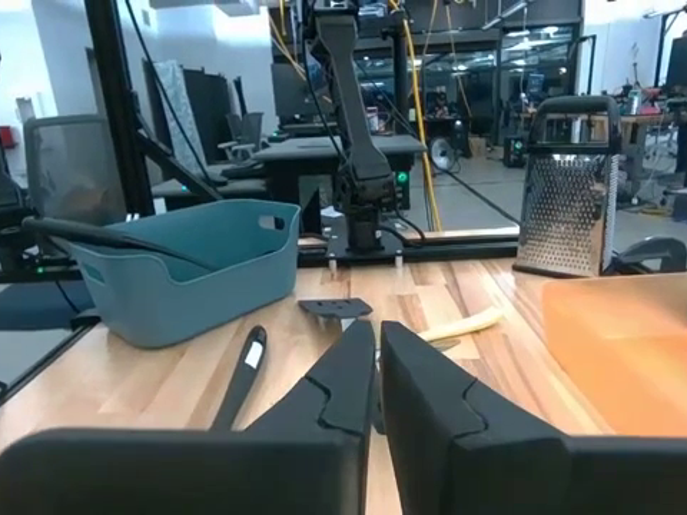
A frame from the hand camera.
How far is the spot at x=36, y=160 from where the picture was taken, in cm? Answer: 182.8 centimetres or so.
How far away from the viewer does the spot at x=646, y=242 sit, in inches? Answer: It's about 25.6 inches away.
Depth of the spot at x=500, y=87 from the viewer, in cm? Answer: 583.6 centimetres.
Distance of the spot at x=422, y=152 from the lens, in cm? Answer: I'd estimate 120.8 centimetres.
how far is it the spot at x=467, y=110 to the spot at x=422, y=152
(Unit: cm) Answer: Looks like 524.1 centimetres.
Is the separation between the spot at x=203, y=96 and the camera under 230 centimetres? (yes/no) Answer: no
